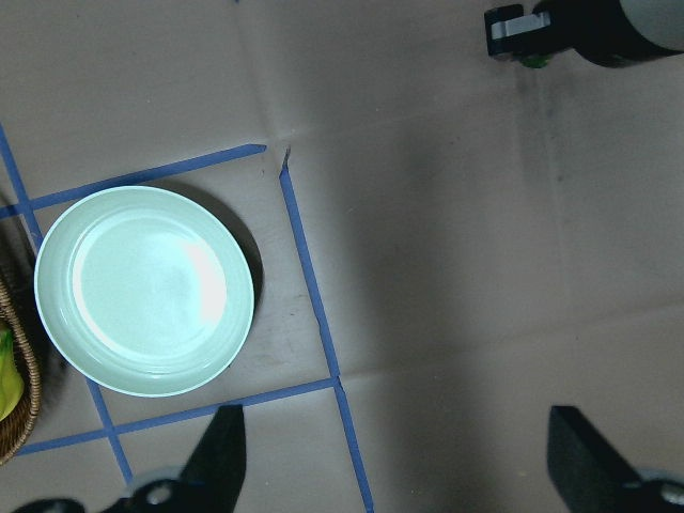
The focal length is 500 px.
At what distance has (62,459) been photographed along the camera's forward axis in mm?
509

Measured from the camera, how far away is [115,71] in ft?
1.420

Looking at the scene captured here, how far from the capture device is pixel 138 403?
1.634 ft

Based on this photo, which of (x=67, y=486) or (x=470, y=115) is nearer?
(x=470, y=115)

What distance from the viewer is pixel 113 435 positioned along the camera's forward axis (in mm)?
505

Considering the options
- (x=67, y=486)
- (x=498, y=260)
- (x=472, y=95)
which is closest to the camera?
(x=472, y=95)

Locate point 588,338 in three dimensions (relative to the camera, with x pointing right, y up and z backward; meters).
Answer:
(0.239, -0.079, -0.487)

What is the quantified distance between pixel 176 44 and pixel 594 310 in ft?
1.501

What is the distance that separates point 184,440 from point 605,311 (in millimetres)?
439

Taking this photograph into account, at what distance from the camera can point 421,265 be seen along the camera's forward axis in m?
0.471

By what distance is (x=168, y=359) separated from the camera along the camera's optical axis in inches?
19.03

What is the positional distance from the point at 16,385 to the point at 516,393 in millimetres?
477

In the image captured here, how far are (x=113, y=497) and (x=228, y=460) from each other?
48.6 centimetres

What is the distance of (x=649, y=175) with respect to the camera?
0.456m

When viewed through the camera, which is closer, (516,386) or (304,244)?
(304,244)

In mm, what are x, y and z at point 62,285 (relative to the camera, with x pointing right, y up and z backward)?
(-262, -26, -460)

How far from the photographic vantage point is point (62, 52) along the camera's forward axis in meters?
0.429

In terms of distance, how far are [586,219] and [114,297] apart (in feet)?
1.476

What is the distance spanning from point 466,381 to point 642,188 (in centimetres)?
24.6

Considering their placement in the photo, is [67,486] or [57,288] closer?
[57,288]

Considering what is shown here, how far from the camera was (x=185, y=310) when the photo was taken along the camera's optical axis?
475 mm

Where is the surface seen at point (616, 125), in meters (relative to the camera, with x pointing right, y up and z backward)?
(0.245, 0.120, -0.447)

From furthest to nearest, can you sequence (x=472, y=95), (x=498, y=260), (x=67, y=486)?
(x=67, y=486) → (x=498, y=260) → (x=472, y=95)
